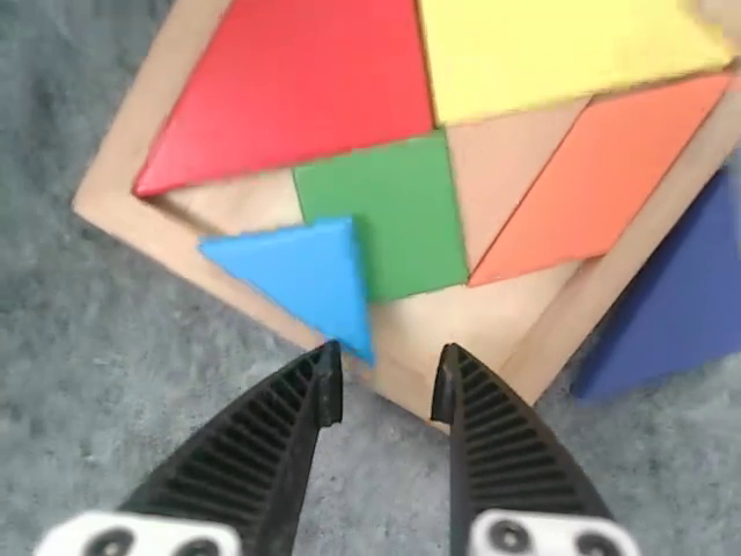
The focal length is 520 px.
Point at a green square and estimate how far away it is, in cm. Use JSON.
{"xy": [382, 213], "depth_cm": 12.5}
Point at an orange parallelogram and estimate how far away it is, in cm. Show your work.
Position in the image: (602, 174)
Opposite edges: (556, 149), (639, 210)
Apparent size = √((639 − 556)² + (210 − 149)²) = 103 px
Physical size ≈ 2.6 cm
Depth = focal length × physical size ÷ apparent size = 520 × 2.6 ÷ 103 = 13.1 cm
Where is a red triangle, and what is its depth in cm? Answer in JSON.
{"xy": [314, 81], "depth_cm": 11.6}
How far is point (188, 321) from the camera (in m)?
0.14
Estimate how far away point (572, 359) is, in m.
0.15
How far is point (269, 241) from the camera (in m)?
0.12
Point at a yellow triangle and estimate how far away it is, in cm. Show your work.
Position in the image: (544, 48)
Opposite edges: (427, 63), (728, 63)
Apparent size = 728 − 427 = 301 px
Physical size ≈ 7.2 cm
Depth = focal length × physical size ÷ apparent size = 520 × 7.2 ÷ 301 = 12.4 cm
